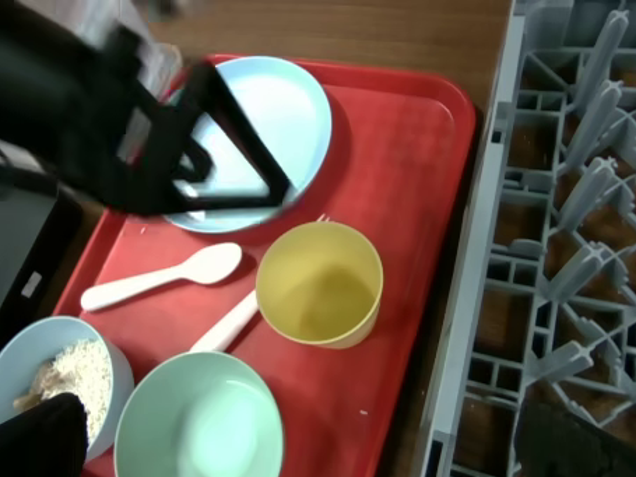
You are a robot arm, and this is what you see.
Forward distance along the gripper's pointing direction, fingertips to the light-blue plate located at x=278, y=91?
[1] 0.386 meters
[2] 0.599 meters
1

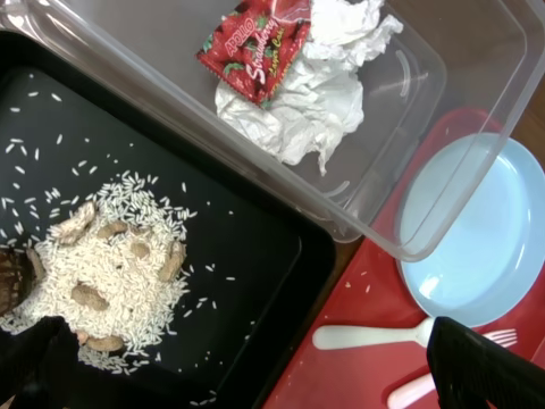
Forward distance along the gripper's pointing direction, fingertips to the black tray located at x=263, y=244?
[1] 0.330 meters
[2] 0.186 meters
2

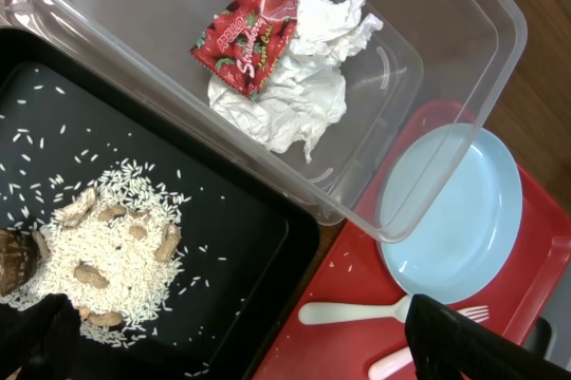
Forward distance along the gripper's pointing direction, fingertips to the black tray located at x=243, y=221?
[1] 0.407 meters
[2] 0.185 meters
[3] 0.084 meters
2

